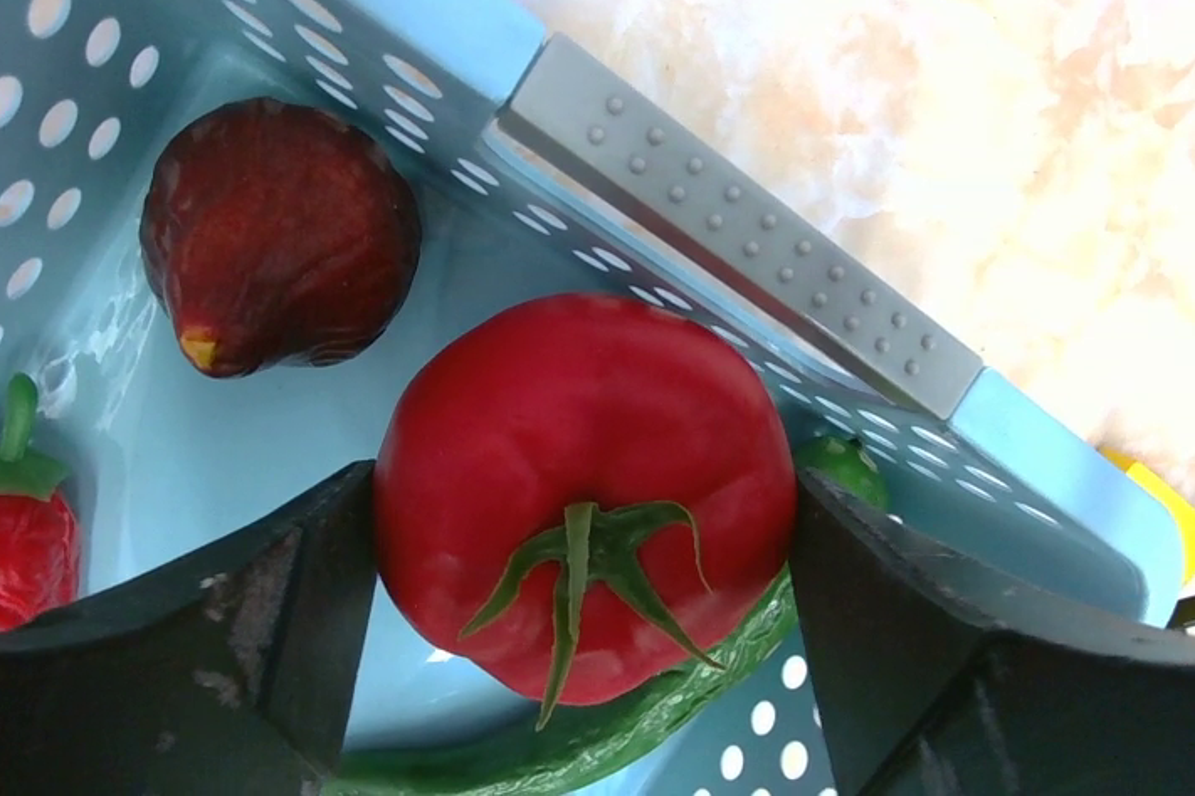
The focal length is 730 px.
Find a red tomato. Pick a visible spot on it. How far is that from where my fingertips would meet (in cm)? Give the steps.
Where the fingertips would meet: pixel (581, 487), depth ≈ 14.9 cm
Red tomato: pixel (587, 402), depth ≈ 11.4 cm
Forward = object depth − fingertip depth = 11.4 − 14.9 = -3.5 cm
Right of the fingertips ≈ 0.1 cm
Down from the fingertips ≈ -1.8 cm
Total distance = √(forward² + right² + down²) = √((-3.5)² + 0.1² + (-1.8)²) = 3.9 cm
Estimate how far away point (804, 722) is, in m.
0.178
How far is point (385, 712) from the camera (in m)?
0.190
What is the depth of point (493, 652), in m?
0.120
